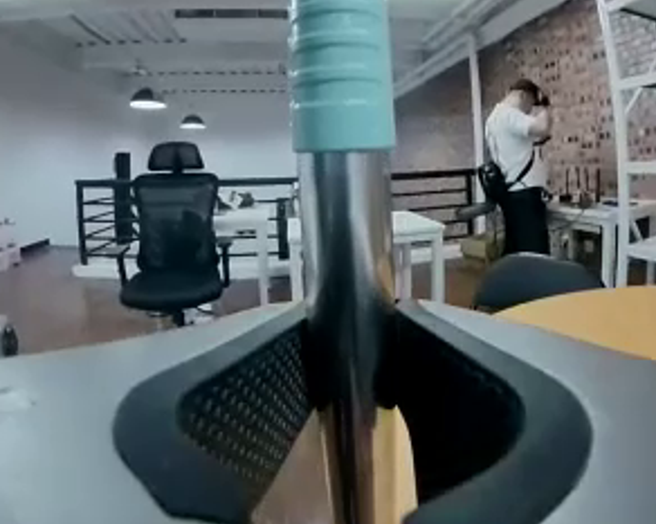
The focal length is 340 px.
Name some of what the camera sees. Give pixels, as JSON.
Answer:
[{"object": "mop handle", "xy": [338, 16]}]

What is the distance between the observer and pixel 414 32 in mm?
3544

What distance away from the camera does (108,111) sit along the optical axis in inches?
183.08

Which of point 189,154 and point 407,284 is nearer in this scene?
point 189,154

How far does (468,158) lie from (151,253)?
356.6 centimetres

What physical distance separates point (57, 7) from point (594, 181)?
526.0 centimetres

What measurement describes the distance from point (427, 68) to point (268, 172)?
2.923 m

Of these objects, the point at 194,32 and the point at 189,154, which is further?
the point at 194,32

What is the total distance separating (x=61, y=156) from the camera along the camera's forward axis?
4.302 meters

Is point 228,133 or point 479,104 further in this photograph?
point 228,133

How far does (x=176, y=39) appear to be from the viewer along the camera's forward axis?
4.047m

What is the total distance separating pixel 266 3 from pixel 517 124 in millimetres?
2636

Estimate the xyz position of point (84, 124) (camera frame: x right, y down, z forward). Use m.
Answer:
(-3.977, -1.873, 4.604)

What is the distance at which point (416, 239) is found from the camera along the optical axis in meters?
1.799

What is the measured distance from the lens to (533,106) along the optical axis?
68.97 inches

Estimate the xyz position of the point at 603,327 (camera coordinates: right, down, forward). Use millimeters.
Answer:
(575, 183, 633)

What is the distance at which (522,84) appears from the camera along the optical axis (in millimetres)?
1735

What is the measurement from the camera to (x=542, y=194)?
6.201 ft
